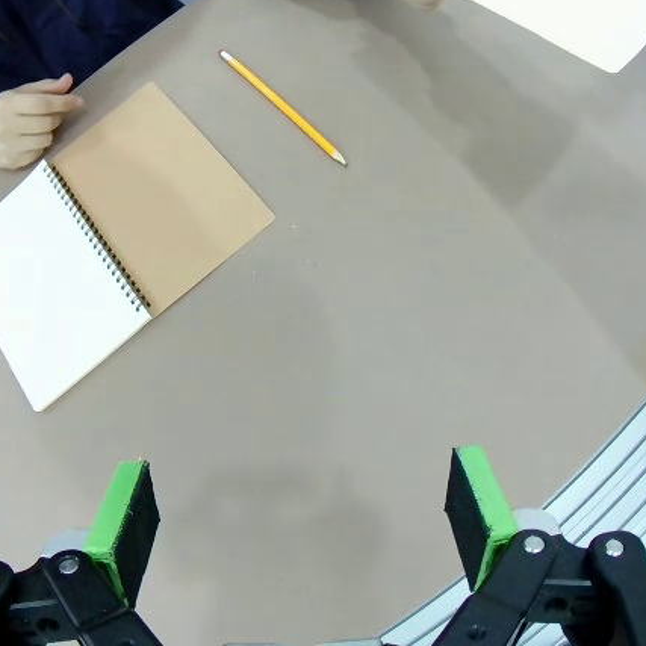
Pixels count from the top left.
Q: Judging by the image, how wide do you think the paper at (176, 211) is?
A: about 0.128 m
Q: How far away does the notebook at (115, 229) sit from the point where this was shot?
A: about 0.495 m
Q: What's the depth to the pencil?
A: about 0.505 m
